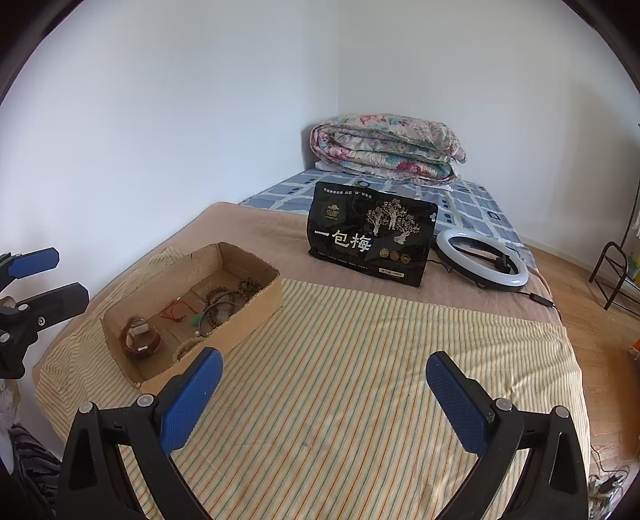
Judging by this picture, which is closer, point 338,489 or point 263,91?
point 338,489

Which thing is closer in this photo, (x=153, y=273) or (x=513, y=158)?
(x=153, y=273)

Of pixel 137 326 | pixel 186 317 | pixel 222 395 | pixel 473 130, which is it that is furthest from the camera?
pixel 473 130

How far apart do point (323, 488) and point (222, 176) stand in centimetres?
82.3

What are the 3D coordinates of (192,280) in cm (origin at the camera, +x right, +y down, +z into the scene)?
(-23.2, 0.4, 40.0)

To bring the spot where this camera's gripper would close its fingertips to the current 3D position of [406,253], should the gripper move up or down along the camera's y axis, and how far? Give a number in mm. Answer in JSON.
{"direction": "up", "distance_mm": 79}

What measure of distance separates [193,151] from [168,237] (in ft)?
0.832

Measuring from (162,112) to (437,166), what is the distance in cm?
110.2

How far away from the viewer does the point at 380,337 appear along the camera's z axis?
336 millimetres

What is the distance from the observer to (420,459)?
0.640 feet

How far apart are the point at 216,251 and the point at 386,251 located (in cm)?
30.9

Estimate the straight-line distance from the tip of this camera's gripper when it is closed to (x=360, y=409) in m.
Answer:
0.172

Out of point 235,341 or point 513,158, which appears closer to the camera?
point 235,341

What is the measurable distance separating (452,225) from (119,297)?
3.043 feet

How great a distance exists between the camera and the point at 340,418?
243 mm

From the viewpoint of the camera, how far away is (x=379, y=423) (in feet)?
0.770

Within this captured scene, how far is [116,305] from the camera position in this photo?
281 mm

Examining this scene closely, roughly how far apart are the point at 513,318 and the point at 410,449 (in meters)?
0.315

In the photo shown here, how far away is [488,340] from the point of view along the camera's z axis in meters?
0.315

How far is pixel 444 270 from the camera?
47.4 centimetres

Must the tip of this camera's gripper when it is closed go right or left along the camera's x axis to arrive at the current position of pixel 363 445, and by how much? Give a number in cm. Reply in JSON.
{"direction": "right", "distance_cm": 4.3}

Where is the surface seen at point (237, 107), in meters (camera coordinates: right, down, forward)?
(-0.282, -0.573, 0.644)

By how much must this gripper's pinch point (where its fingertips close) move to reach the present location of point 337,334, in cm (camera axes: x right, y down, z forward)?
(2.1, 4.3, 21.2)

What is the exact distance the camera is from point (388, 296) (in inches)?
15.65

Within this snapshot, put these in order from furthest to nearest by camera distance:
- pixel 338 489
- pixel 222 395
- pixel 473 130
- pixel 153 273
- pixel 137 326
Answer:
pixel 473 130 > pixel 153 273 > pixel 137 326 > pixel 222 395 > pixel 338 489

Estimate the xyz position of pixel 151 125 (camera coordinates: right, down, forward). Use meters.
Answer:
(-0.414, -0.372, 0.406)

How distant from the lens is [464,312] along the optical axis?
14.53 inches
